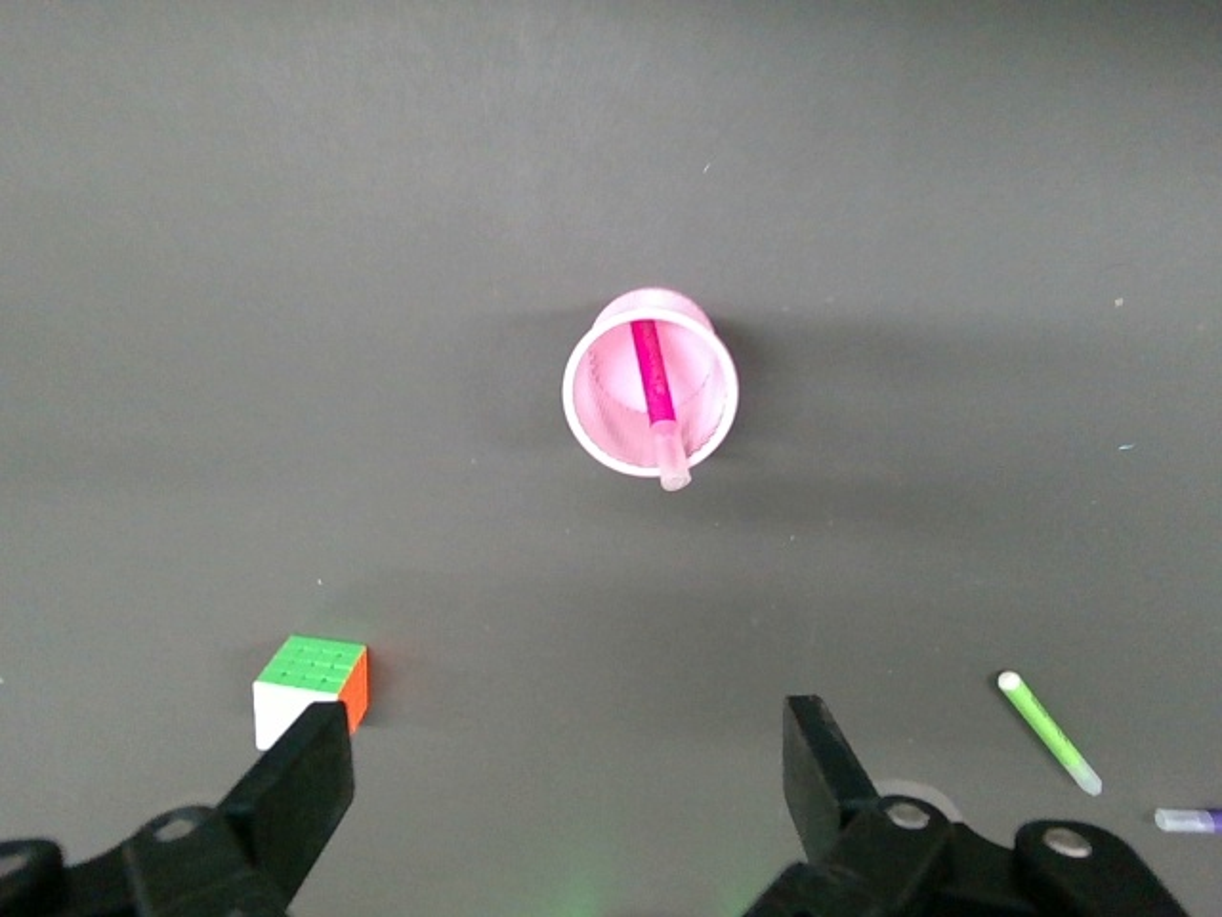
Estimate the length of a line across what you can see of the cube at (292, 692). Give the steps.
Physical span ≈ 8.0 cm
Edge pixels: (252, 692), (367, 692)
Apparent span = 367 − 252 = 115 px
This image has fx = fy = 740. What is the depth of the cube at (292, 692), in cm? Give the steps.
Distance from the camera = focal length × physical span ÷ apparent span = 740 × 8.0 ÷ 115 = 51.5 cm
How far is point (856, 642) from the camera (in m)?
0.54
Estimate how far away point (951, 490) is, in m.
0.49
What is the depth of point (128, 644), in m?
0.58
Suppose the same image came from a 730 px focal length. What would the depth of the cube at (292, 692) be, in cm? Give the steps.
Distance from the camera = focal length × physical span ÷ apparent span = 730 × 8.0 ÷ 115 = 50.8 cm
